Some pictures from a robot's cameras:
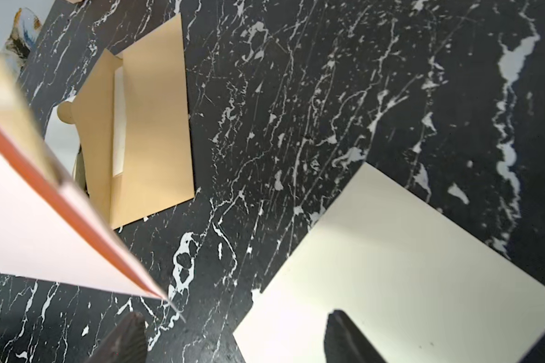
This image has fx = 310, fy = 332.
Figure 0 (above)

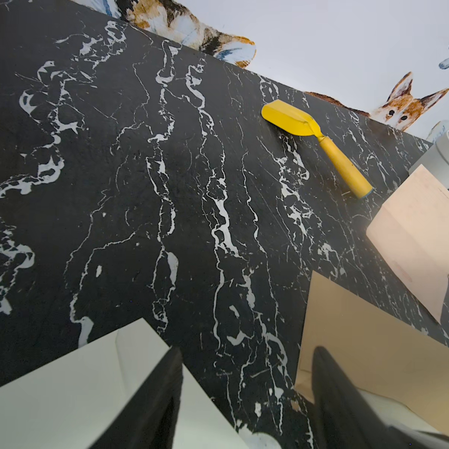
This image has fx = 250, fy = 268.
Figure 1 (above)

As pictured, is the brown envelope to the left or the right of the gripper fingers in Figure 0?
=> left
